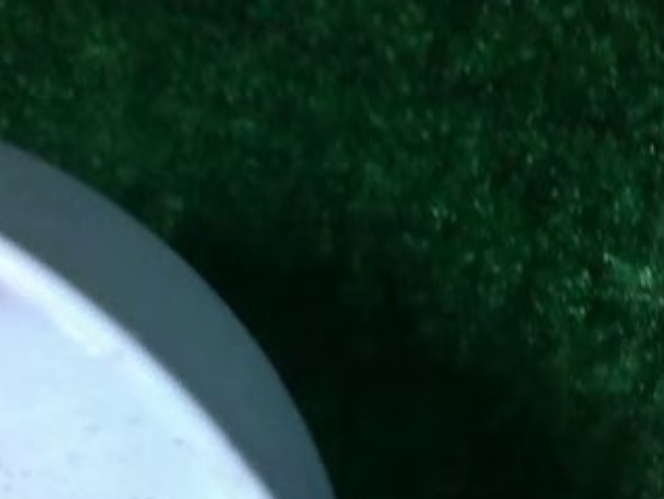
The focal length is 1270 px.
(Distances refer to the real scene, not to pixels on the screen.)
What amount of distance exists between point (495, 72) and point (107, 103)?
5.4 cm

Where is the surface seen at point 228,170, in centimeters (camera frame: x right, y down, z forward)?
(-1.5, -1.1, 17.9)

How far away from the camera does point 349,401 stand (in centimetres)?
18.4

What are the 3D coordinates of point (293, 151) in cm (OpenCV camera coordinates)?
(-0.5, -1.4, 17.9)

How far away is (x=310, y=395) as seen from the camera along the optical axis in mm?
184

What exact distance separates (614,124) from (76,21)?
0.075 m

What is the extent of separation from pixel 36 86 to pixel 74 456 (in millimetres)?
59

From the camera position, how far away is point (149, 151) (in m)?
0.179

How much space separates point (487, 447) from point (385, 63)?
5.7 centimetres

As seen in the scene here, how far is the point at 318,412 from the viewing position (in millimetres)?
184

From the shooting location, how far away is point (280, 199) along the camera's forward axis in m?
0.180

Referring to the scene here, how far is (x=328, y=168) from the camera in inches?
7.06

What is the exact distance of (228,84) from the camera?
0.178 m

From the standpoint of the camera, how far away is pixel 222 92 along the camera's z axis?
0.178 meters

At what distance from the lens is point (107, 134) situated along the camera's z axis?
0.179 m

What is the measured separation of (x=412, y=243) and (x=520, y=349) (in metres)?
0.022

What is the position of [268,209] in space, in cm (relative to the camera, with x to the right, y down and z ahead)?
(-0.9, -0.6, 18.0)
